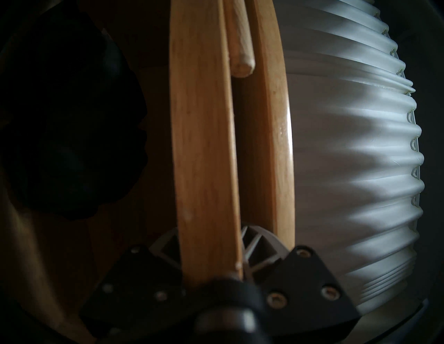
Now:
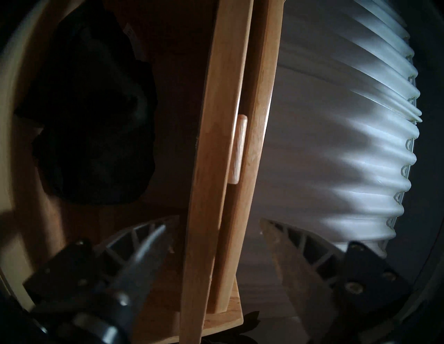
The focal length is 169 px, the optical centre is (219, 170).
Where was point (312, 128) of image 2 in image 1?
[313, 124]
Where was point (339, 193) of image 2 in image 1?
[359, 184]
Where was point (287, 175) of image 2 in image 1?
[300, 177]
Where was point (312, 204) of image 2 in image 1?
[334, 202]
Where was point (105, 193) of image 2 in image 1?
[75, 187]
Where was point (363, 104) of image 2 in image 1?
[356, 89]
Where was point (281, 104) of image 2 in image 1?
hidden
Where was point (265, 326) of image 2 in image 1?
out of view
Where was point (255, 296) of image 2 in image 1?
hidden
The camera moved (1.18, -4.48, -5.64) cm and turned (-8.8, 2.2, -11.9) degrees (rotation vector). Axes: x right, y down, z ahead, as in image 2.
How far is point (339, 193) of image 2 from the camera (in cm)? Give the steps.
Match in image 1: (359, 184)
Lens distortion: too large to triangulate
Estimated depth ≈ 116.6 cm
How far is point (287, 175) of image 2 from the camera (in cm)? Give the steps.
Match in image 1: (300, 177)
Lens distortion: small
With the camera's turn undone = (300, 177) rotated by (8.8, -2.2, 11.9) degrees = (292, 167)
Disparity in y = 167 − 175 = -8 px, too small to triangulate
Estimated depth ≈ 107.7 cm
